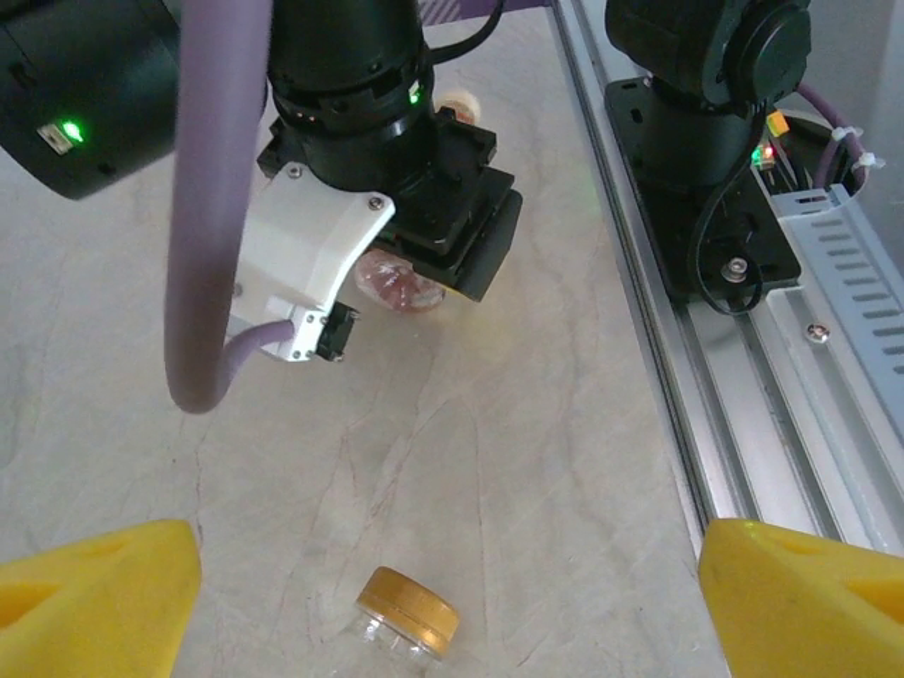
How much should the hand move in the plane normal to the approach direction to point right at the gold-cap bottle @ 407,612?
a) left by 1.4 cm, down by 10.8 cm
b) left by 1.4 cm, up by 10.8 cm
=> a
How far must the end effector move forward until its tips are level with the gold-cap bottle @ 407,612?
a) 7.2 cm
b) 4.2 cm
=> a
